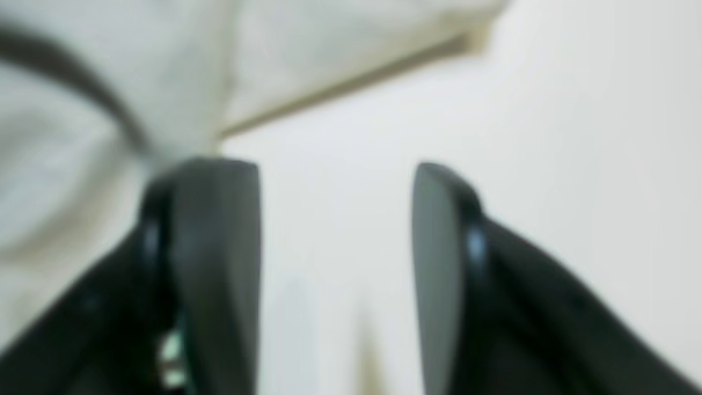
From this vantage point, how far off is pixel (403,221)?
16.7 centimeters
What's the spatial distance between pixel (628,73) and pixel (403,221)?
7.1 centimeters
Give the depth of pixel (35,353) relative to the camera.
7.1 centimeters
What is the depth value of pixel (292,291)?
16.4 centimeters
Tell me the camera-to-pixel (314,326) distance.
16.4 centimeters
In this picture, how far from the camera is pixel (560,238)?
16.9 centimeters
